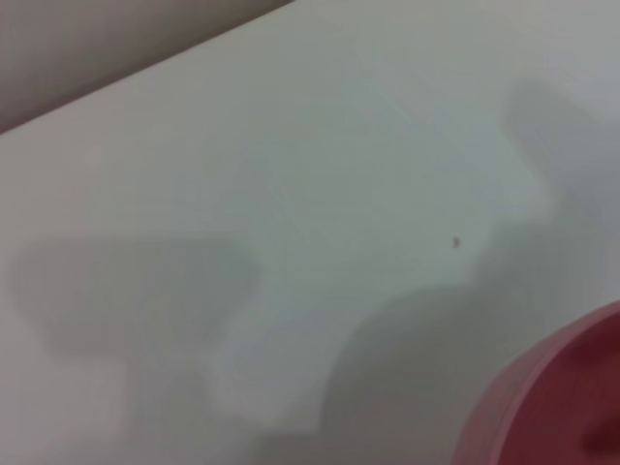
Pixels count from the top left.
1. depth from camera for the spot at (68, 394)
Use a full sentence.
The spot at (68, 394) sits 0.267m from the camera.
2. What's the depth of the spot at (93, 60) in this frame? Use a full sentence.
In camera coordinates, the spot at (93, 60) has a depth of 0.335m.
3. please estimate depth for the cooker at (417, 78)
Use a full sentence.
I don't see any cooker in this image.
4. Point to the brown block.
The camera can't see the brown block from here.
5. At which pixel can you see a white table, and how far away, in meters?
(310, 193), 0.317m
